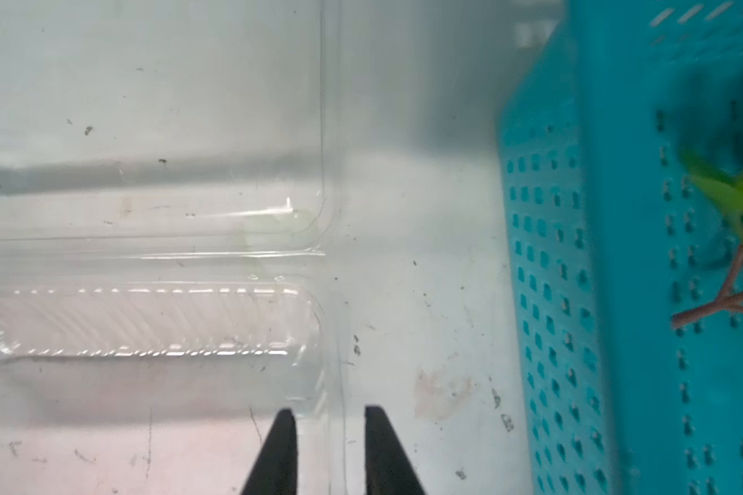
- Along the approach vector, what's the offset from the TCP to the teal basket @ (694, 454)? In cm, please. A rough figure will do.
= 5
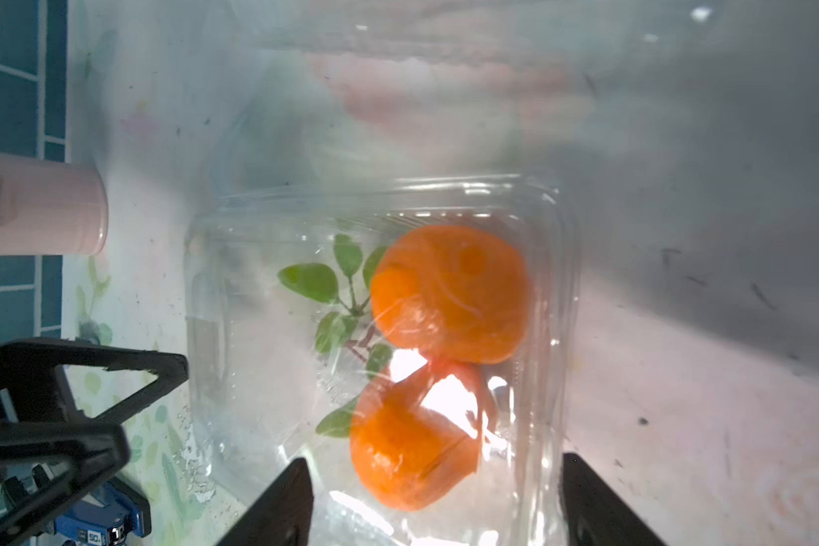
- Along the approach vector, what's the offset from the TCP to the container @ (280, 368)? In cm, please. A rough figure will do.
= 13
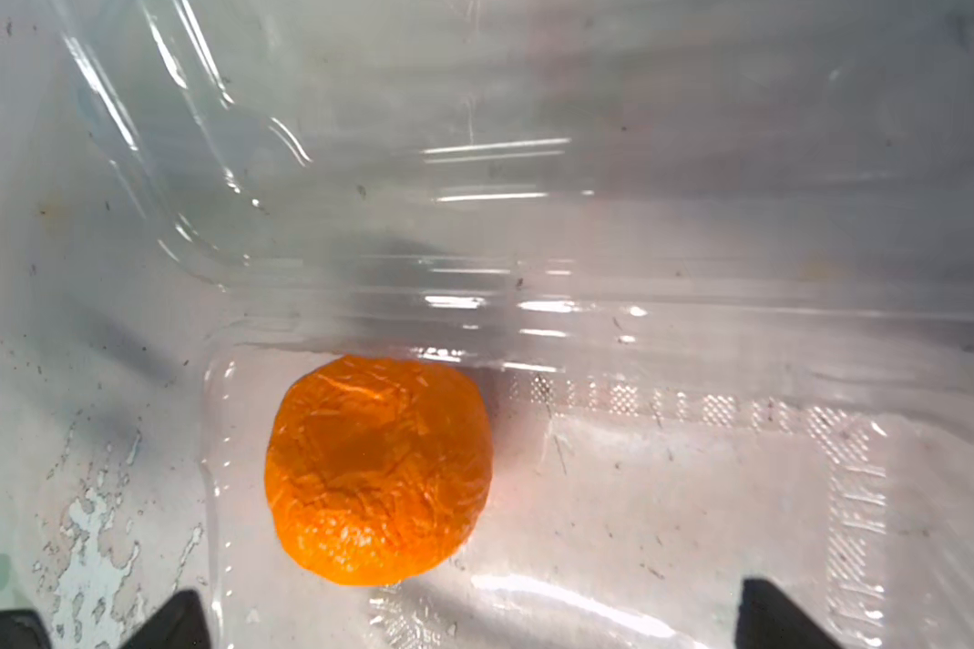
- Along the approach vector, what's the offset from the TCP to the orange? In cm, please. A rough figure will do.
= 4
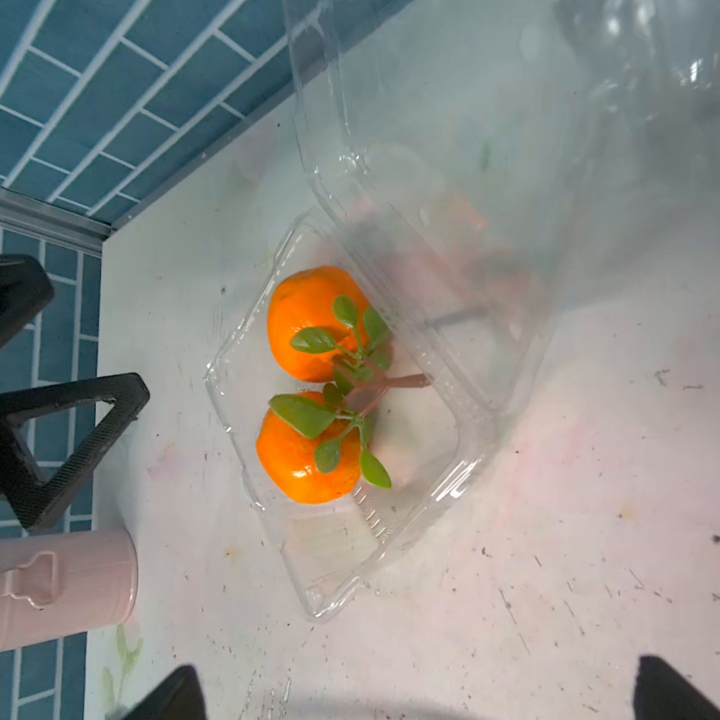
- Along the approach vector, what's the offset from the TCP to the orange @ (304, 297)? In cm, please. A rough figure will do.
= 19
